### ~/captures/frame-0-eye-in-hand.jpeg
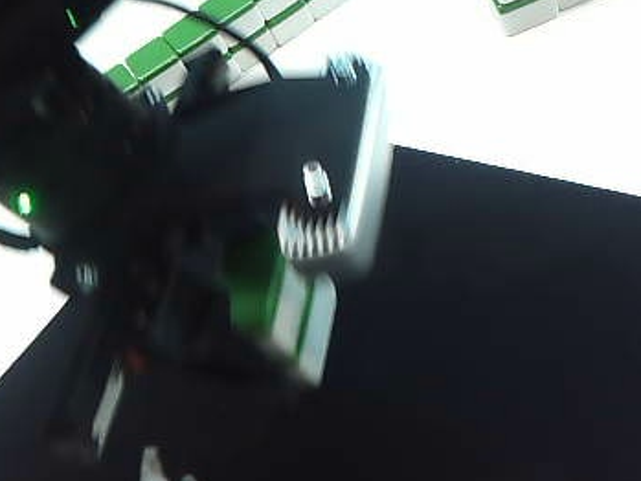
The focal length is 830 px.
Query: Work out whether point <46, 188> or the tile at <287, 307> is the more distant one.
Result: The tile at <287, 307> is further.
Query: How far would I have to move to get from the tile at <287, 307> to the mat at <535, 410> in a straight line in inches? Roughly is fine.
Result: Somewhere around 4 inches.
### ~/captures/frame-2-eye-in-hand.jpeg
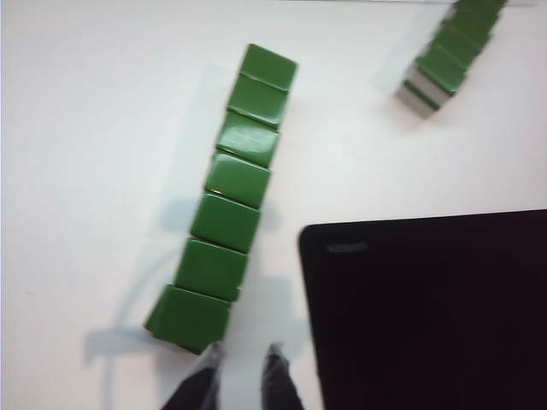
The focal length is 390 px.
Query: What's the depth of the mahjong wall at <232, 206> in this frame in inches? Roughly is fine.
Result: Approximately 11 inches.
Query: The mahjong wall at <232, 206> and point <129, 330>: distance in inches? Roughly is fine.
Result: Roughly 4 inches.
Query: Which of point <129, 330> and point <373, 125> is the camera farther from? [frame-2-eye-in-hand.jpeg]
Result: Point <373, 125> is the more distant one.
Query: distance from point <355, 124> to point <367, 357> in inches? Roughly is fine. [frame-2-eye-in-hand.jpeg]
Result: Somewhere around 8 inches.
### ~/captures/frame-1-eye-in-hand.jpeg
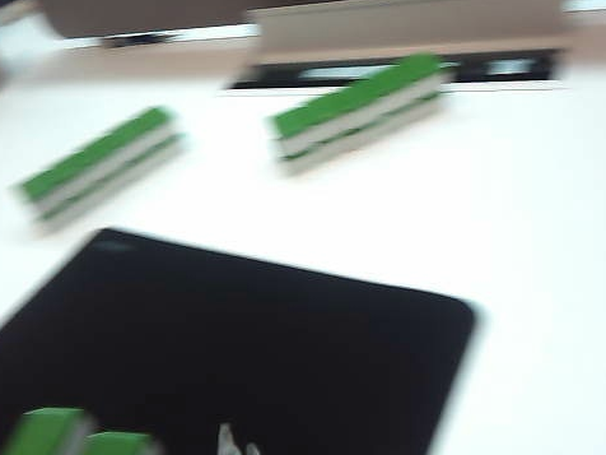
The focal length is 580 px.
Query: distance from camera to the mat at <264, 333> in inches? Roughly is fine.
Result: About 16 inches from the camera.
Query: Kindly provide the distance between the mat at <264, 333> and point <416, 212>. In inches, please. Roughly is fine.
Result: 6 inches or so.
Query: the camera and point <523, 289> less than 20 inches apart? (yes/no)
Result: yes
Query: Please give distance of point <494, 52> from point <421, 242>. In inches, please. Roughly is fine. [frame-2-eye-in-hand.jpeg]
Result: About 10 inches, straight-line.
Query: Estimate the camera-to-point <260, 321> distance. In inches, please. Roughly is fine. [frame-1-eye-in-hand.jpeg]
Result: Close to 16 inches.
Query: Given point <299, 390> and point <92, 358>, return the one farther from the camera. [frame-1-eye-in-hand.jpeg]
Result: The farther one is point <92, 358>.
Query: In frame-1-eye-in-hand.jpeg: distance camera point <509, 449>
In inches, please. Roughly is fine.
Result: The camera is 12 inches from point <509, 449>.
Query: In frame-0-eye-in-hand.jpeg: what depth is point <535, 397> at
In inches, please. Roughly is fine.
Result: Somewhere near 14 inches.
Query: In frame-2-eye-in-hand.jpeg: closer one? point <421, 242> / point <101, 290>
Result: I'd say point <101, 290>.
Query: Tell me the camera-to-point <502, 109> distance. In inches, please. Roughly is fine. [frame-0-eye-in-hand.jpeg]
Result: Depth: 18 inches.
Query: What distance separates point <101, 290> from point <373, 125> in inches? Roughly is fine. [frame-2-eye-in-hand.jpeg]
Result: Looks like 11 inches.
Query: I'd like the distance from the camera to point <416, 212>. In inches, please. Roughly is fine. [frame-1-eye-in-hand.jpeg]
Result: 18 inches or so.
